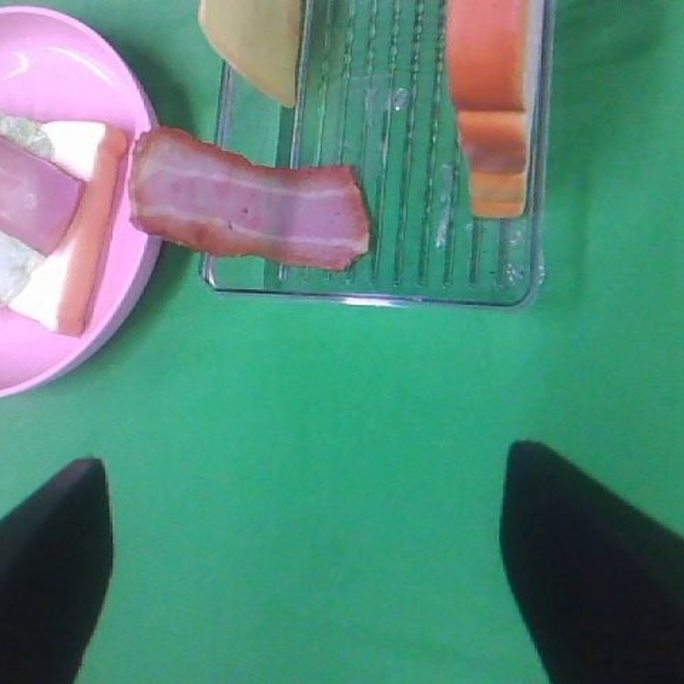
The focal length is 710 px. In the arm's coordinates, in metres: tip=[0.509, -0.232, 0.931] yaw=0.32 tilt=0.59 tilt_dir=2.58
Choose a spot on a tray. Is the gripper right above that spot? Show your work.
Tray: at (372, 110)
Where the gripper would land: (463, 424)
Offset right in the image ≈ -0.041 m
Offset up in the image ≈ 0.142 m
Image right, in the arm's axes = (cos(yaw), sin(yaw)) = (cos(0.32), sin(0.32)) = (0.949, 0.315)
Image up, in the arm's axes = (-sin(yaw), cos(yaw)) = (-0.315, 0.949)
Move = offset right × image right + offset up × image up = -0.041 × (0.949, 0.315) + 0.142 × (-0.315, 0.949) = (-0.084, 0.122) m
New position = tip + move = (0.509, -0.232) + (-0.084, 0.122) = (0.425, -0.110) m
Length of the move = √((-0.084)² + 0.122²) = 0.148 m
Lined up (within 0.02 m)? 0.148 ≥ 0.02, so no
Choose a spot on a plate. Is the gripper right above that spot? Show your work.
Plate: at (33, 63)
Where the gripper would land: (463, 424)
Offset right in the image ≈ -0.234 m
Offset up in the image ≈ 0.192 m
Image right, in the arm's axes = (cos(yaw), sin(yaw)) = (cos(0.32), sin(0.32)) = (0.949, 0.315)
Image up, in the arm's axes = (-sin(yaw), cos(yaw)) = (-0.315, 0.949)
Move = offset right × image right + offset up × image up = -0.234 × (0.949, 0.315) + 0.192 × (-0.315, 0.949) = (-0.283, 0.108) m
New position = tip + move = (0.509, -0.232) + (-0.283, 0.108) = (0.226, -0.124) m
Length of the move = √((-0.283)² + 0.108²) = 0.303 m
Lined up (within 0.02 m)? 0.303 ≥ 0.02, so no
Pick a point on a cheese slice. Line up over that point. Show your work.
Cheese slice: at (255, 34)
Where the gripper would land: (463, 424)
Offset right in the image ≈ -0.085 m
Offset up in the image ≈ 0.170 m
Image right, in the arm's axes = (cos(yaw), sin(yaw)) = (cos(0.32), sin(0.32)) = (0.949, 0.315)
Image up, in the arm's axes = (-sin(yaw), cos(yaw)) = (-0.315, 0.949)
Move = offset right × image right + offset up × image up = -0.085 × (0.949, 0.315) + 0.170 × (-0.315, 0.949) = (-0.134, 0.135) m
New position = tip + move = (0.509, -0.232) + (-0.134, 0.135) = (0.375, -0.097) m
Length of the move = √((-0.134)² + 0.135²) = 0.190 m
Already lined up (within 0.02 m)? 0.190 ≥ 0.02, so no
